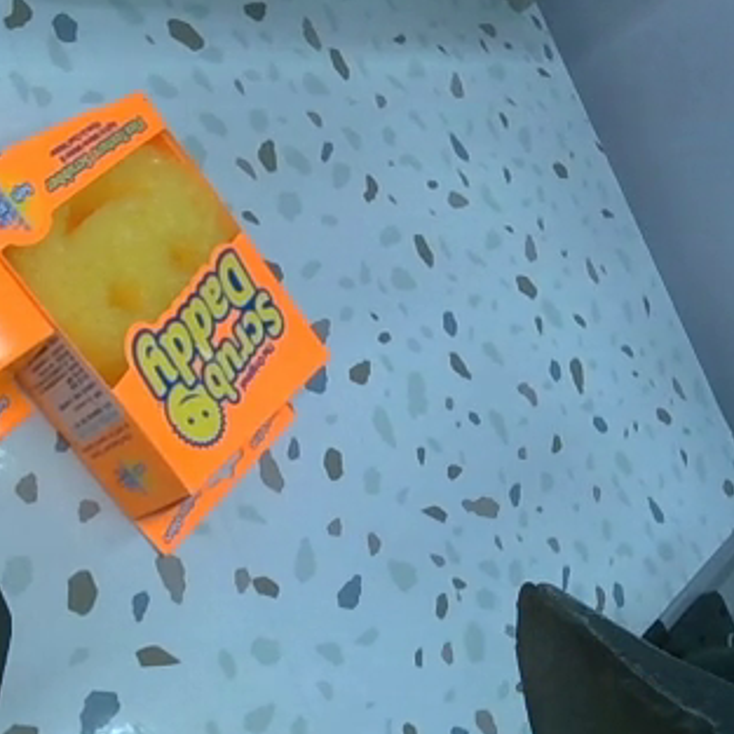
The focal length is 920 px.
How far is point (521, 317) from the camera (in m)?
0.58
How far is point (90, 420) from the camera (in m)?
0.33
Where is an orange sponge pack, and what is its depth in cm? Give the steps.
Position in the image: (181, 352)
Endpoints: (16, 146), (246, 465)
Size in pixels = sqrt((246 - 16)**2 + (465 - 146)**2) = 393 px
Physical size ~ 15.5 cm
Distance = focal length * physical size / size in pixels = 920 * 15.5 / 393 = 36.3 cm
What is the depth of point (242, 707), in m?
0.36
